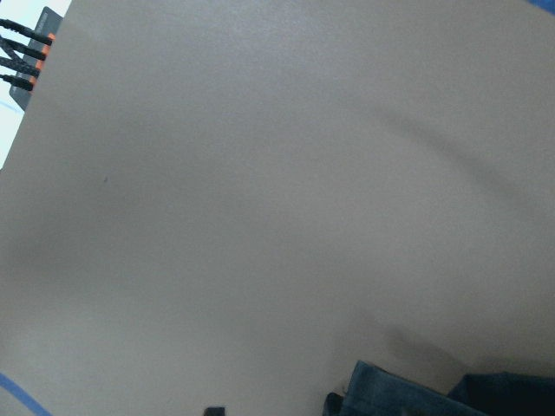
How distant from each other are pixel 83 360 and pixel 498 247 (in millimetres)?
283

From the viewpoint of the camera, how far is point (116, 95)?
0.879 ft

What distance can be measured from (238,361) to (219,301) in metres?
0.040

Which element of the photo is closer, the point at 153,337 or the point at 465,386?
the point at 465,386

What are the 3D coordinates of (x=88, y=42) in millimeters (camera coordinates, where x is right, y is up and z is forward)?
(-128, 111, 270)

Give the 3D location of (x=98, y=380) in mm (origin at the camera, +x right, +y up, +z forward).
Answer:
(-129, -125, 286)

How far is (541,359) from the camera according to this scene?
214mm

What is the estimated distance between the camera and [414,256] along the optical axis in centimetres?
22.7

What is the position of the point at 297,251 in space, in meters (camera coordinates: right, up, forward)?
(0.012, -0.027, 0.241)

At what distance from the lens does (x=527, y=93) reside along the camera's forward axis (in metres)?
0.208

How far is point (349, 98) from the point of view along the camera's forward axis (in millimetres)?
231

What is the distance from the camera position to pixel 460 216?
220mm

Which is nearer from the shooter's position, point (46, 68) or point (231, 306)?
point (231, 306)

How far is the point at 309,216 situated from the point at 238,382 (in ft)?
0.384

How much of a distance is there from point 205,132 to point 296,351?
0.483 ft

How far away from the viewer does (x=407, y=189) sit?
226 mm

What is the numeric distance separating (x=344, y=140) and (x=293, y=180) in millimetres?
38

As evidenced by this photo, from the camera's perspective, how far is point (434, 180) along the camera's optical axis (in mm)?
222

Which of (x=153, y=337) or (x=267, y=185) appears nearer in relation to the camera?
(x=267, y=185)

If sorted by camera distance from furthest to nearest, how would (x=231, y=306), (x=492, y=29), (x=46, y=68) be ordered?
1. (x=46, y=68)
2. (x=231, y=306)
3. (x=492, y=29)

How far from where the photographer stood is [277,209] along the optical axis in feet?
0.801

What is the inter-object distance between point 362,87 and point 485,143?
7.3 centimetres

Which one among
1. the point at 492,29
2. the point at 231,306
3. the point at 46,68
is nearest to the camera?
the point at 492,29
